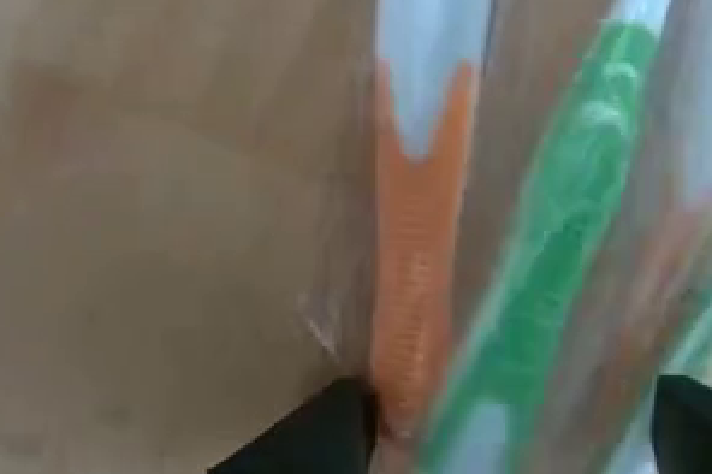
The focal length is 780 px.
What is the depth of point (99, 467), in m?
0.110
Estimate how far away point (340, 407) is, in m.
0.093
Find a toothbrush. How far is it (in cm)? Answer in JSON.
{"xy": [419, 270], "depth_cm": 11.2}
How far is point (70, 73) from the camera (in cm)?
9.4
